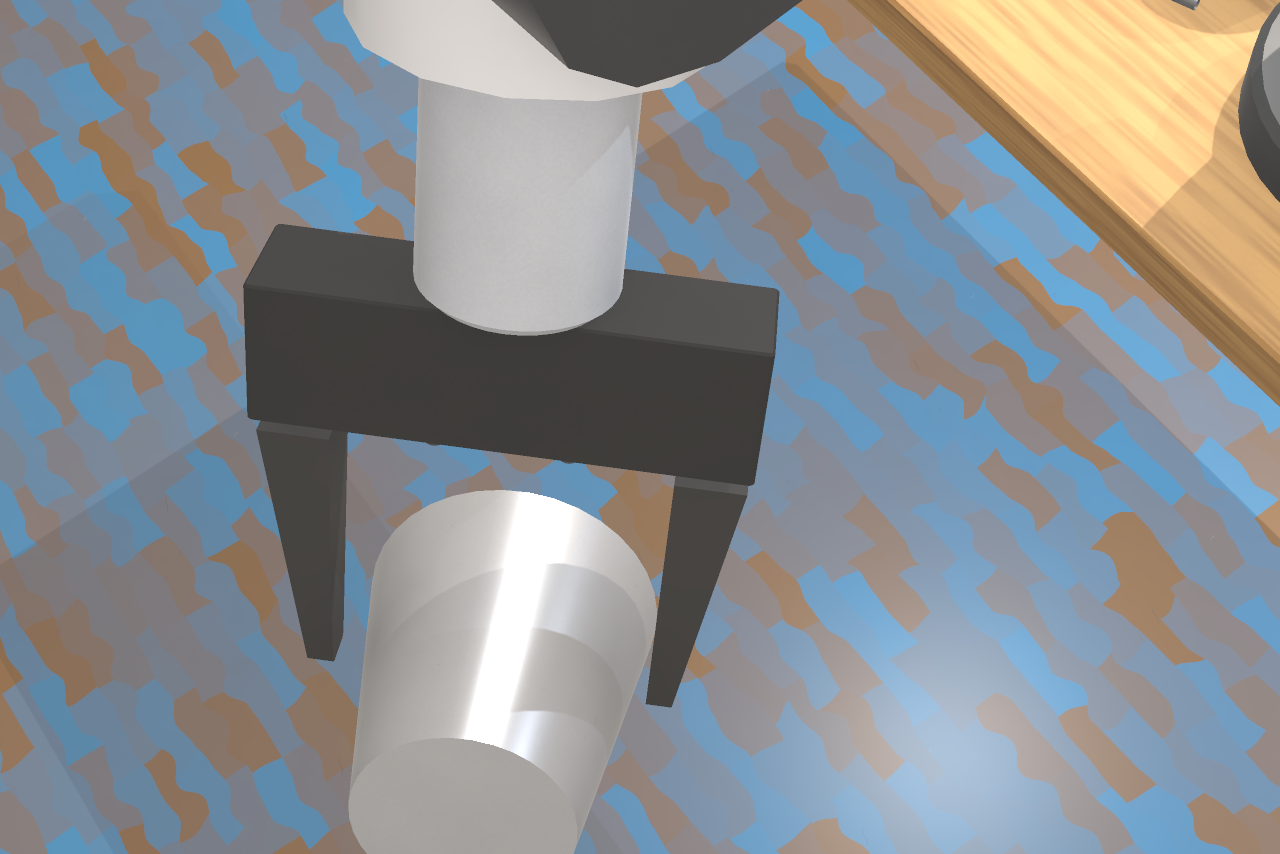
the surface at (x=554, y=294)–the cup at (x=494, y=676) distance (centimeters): 11.9
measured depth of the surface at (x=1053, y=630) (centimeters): 162.3
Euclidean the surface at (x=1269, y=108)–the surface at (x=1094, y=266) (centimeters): 103.5
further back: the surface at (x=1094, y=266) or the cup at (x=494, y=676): surface at (x=1094, y=266)
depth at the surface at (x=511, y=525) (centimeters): 53.1
